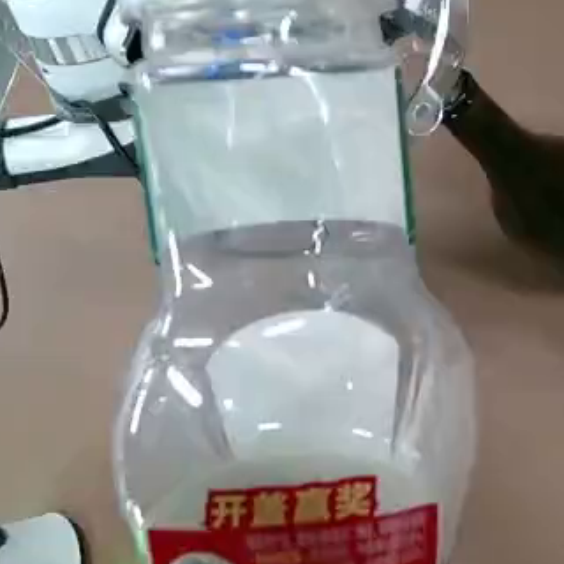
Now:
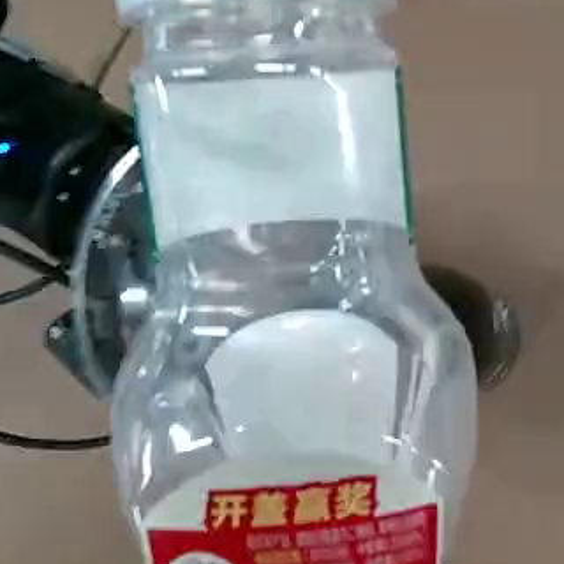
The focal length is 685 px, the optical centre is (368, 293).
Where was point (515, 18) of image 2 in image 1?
out of view
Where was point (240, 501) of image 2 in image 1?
moved
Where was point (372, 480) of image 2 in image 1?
moved
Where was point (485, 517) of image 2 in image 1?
out of view
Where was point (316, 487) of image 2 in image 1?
moved
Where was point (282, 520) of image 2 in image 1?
moved
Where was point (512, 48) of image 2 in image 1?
out of view
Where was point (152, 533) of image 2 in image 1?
on the gripper
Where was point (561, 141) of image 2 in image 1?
out of view
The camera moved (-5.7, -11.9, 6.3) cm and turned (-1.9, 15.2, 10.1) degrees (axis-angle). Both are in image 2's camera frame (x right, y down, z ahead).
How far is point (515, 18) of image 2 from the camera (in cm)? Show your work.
In image 1: out of view, so can't triangulate
Estimated depth ≈ 57.5 cm
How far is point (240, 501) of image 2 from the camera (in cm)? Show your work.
In image 1: it moved, so can't triangulate
Estimated depth ≈ 9.0 cm
